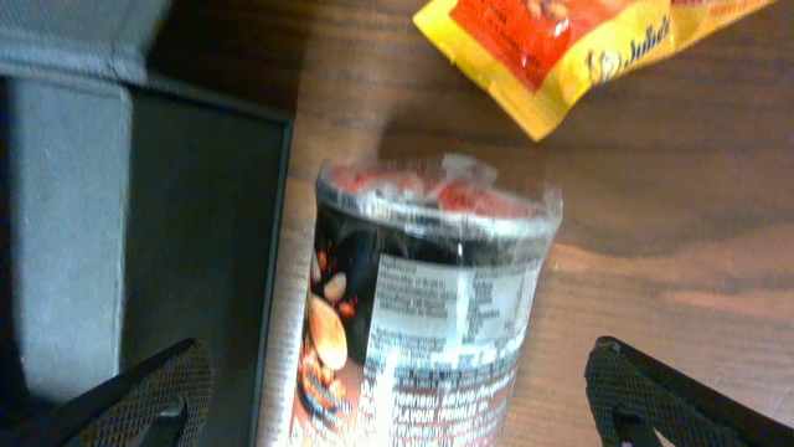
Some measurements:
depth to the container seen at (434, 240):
8.4 cm.
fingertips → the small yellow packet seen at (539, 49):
9.7 cm.
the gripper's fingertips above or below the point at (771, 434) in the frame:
Above.
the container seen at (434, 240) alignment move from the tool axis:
0.9 cm to the right and 3.3 cm up.
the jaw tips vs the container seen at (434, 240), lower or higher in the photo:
Lower.
